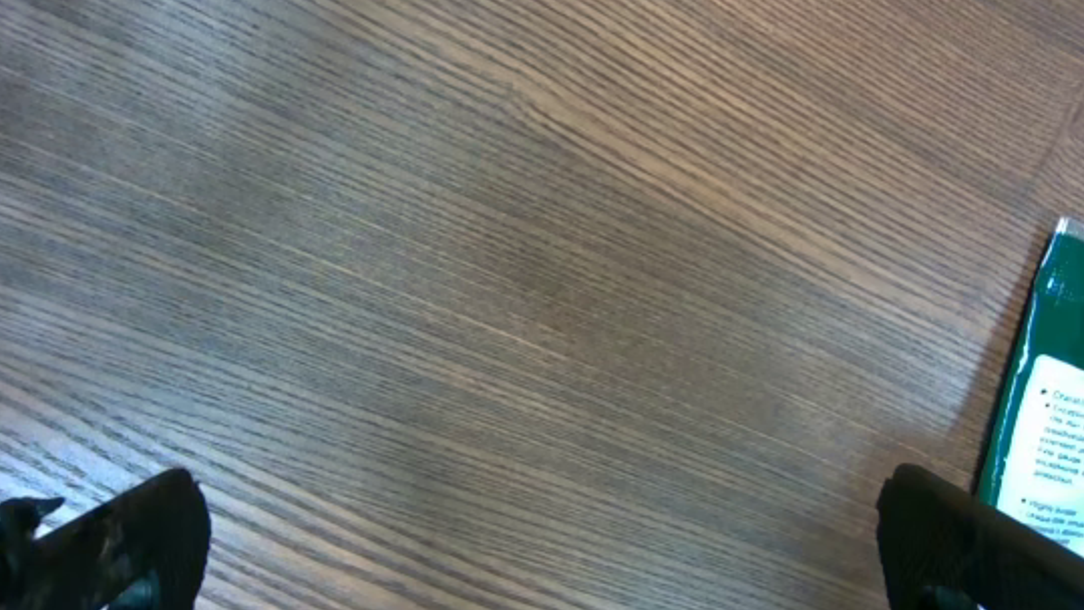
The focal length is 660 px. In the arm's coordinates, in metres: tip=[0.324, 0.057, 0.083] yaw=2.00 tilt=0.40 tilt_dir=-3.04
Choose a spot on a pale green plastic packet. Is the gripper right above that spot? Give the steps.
Pale green plastic packet: at (1082, 474)
Going straight down, the gripper lands at: (499, 362)
Offset right in the picture ≈ 0.203 m
Offset up in the picture ≈ -0.044 m
Picture right, in the arm's axes = (cos(yaw), sin(yaw)) = (cos(2.00), sin(2.00)) = (-0.416, 0.909)
Picture up, in the arm's axes = (-sin(yaw), cos(yaw)) = (-0.909, -0.416)
Move = offset right × picture right + offset up × picture up = 0.203 × (-0.416, 0.909) + (-0.044) × (-0.909, -0.416) = (-0.044, 0.203) m
Target = tip + move = (0.324, 0.057) + (-0.044, 0.203) = (0.280, 0.260) m
Length of the move = √((-0.044)² + 0.203²) = 0.208 m
Lined up (within 0.02 m)? 0.208 ≥ 0.02, so no
